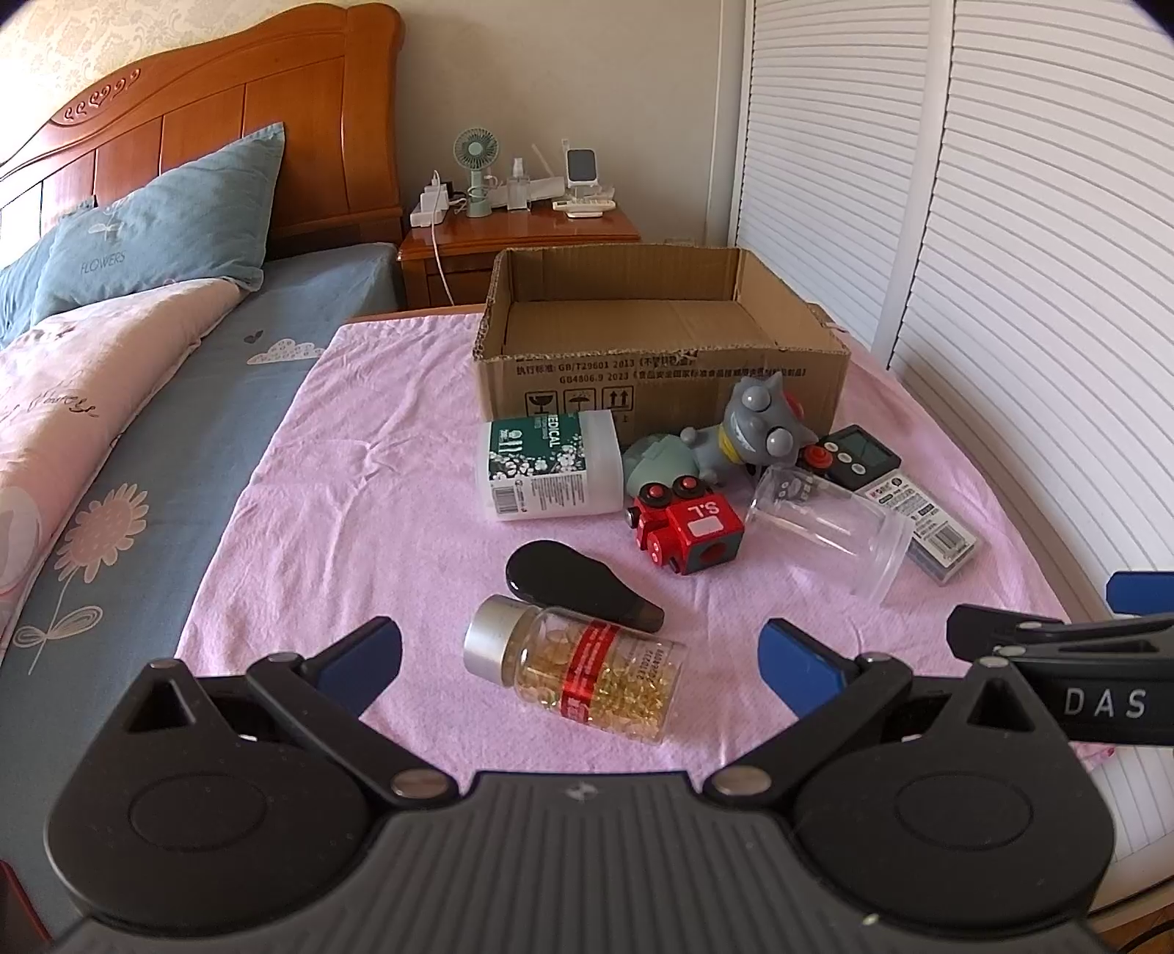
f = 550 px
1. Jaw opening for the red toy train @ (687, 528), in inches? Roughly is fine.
2 in
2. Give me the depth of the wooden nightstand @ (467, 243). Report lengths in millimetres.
957 mm
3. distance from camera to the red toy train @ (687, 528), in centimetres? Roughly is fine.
29 cm
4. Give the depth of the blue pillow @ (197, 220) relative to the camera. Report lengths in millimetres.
776 mm
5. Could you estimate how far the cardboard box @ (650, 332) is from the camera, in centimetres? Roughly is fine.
48 cm
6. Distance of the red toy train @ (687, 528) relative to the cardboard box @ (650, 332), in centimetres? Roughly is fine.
26 cm
